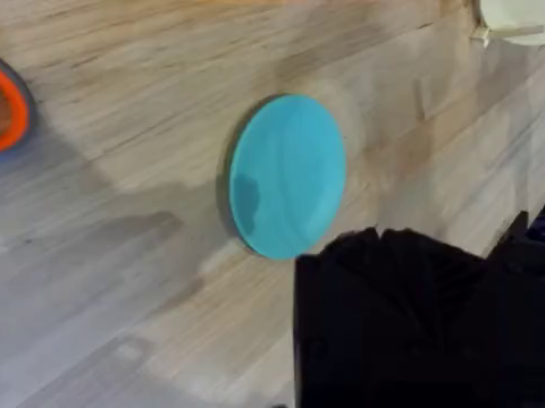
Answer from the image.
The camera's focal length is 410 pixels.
Prompt: Can you estimate how far the spot at (89, 355) is from the spot at (18, 201)?
[A] 8.7 cm
[B] 28.7 cm
[C] 15.8 cm
Response: A

Prompt: What distance is the spot at (407, 100) from the camera at?
[A] 39.4 cm
[B] 76.1 cm
Response: A

Prompt: I want to know how far the spot at (107, 261) is from the camera.
[A] 21.4 cm
[B] 46.3 cm
[C] 4.6 cm
[D] 9.9 cm
Response: A

Prompt: between the spot at (18, 201) and the spot at (89, 355) which is further from camera
[A] the spot at (18, 201)
[B] the spot at (89, 355)
Response: B

